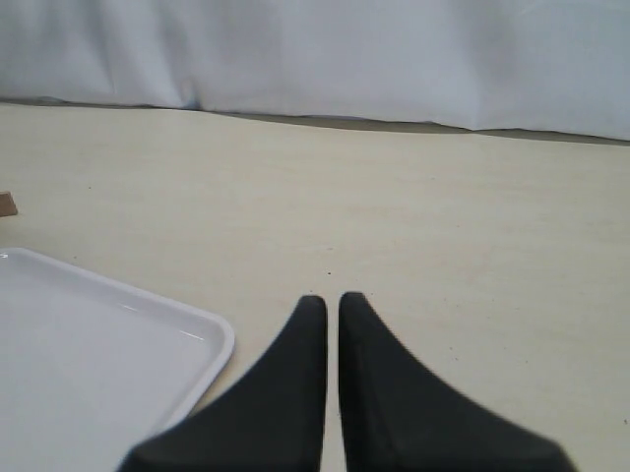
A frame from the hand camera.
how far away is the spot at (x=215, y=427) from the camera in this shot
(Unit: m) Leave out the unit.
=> 0.061
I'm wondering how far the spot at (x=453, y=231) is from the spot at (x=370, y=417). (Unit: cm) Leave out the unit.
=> 42.3
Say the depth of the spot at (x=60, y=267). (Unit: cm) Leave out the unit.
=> 40.3
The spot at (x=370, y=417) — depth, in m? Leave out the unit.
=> 0.064
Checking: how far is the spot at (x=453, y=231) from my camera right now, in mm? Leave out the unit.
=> 467
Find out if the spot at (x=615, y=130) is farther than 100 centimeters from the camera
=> No
